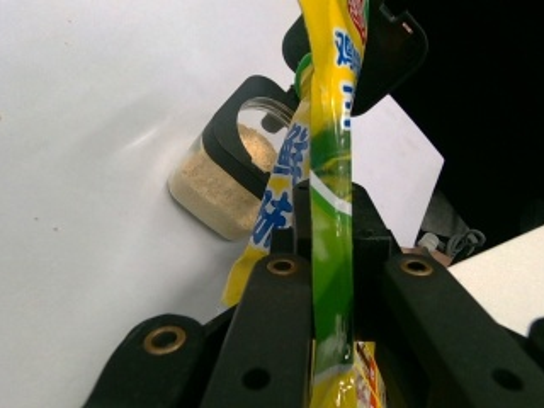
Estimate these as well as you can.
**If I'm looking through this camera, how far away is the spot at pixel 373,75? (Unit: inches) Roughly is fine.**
Roughly 9 inches.

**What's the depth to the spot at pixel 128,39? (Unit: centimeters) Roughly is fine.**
29 centimeters or so.

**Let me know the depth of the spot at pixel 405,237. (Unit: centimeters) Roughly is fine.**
Somewhere near 39 centimeters.

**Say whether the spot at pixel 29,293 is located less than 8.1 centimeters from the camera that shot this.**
no

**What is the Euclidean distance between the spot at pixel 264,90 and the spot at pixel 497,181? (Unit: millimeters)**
1192 millimeters or so.

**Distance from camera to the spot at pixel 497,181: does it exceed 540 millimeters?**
yes

